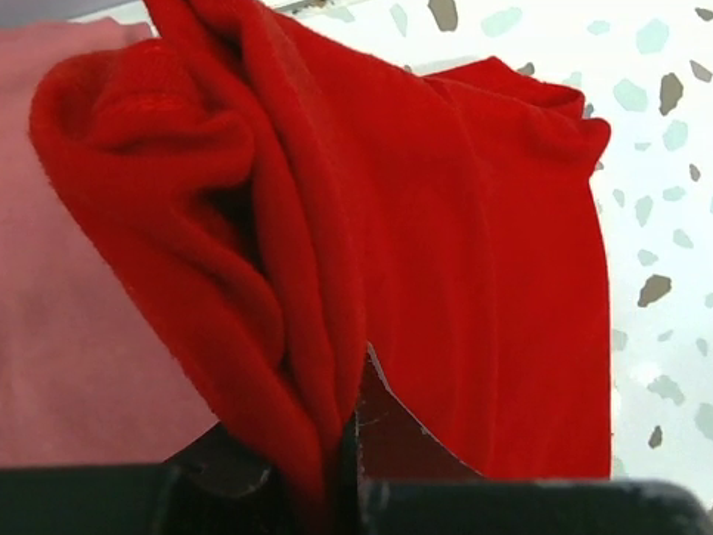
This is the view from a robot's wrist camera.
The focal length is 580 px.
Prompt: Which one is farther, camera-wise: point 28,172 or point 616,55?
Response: point 616,55

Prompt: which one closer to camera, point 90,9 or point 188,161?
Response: point 188,161

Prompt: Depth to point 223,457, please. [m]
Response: 0.076

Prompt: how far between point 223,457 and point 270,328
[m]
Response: 0.018

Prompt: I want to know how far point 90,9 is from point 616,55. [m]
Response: 0.233

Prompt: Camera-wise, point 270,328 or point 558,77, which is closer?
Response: point 270,328

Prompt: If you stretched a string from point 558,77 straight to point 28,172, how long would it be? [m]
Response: 0.223

